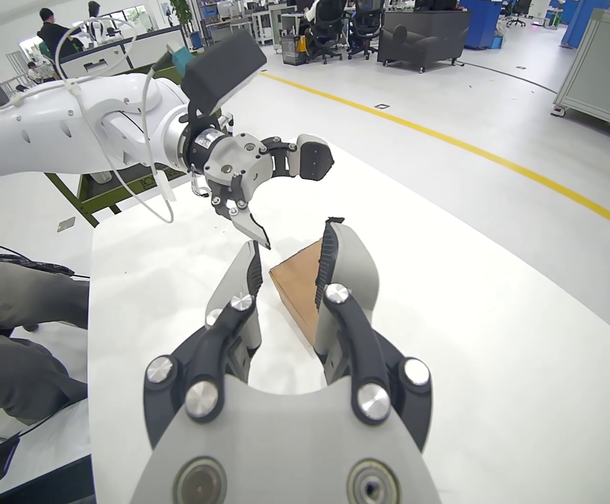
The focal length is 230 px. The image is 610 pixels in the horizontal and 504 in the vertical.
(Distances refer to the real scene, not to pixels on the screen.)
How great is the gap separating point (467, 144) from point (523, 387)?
2.05 m

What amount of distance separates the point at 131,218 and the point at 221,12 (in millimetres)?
6498

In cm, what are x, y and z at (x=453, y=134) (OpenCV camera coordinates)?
(135.3, -91.3, 178.0)

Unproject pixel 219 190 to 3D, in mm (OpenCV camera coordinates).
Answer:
(-78, -59, 249)

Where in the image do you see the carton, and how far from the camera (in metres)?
[298,287], 0.249 metres

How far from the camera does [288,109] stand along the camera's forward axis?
8.249 ft

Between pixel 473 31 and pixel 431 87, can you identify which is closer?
pixel 431 87

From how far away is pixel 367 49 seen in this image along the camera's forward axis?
145.49 inches

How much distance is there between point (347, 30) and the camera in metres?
3.84

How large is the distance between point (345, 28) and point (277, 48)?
1.45 meters

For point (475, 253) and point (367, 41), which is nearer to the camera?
point (475, 253)

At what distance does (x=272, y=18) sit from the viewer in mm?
4197

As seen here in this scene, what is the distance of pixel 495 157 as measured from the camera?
1520 mm

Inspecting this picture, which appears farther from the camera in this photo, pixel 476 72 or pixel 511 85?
pixel 476 72

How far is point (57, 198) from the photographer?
1879 mm

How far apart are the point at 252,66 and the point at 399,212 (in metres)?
0.32

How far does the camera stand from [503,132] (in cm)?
173.0

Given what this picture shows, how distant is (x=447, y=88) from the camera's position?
245.8 centimetres
